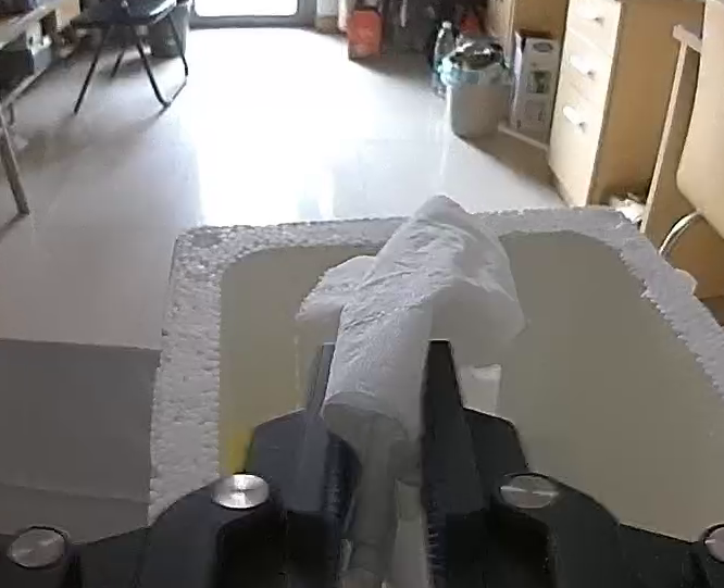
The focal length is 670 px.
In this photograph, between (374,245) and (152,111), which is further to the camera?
(152,111)

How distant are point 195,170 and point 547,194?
118.8 cm

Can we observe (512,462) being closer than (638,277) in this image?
Yes

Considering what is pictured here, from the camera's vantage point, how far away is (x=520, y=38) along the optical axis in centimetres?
233.8

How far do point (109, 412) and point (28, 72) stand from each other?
2.77 m

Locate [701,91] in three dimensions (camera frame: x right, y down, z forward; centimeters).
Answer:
(67.4, -38.0, 115.8)

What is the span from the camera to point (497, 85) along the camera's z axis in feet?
7.86

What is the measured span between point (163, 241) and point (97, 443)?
1563 mm

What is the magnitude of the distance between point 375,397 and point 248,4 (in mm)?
3837

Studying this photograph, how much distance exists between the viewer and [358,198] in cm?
209.8

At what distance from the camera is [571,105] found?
6.350 feet

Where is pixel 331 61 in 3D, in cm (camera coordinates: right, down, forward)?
(-15.5, -112.7, 312.5)

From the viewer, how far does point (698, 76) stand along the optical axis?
118.9cm

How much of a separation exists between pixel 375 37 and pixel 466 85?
2.978 ft

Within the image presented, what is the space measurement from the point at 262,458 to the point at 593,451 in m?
0.19

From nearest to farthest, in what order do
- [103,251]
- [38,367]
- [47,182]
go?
[38,367]
[103,251]
[47,182]

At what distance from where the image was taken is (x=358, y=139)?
2.44 meters

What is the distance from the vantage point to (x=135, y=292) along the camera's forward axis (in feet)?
5.43

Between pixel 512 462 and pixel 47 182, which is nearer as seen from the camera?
pixel 512 462

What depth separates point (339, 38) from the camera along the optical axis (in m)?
3.41

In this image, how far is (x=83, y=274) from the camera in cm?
169.6

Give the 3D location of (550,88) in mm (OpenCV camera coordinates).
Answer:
(712, -759, 2364)

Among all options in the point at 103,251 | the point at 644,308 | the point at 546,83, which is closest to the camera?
the point at 644,308
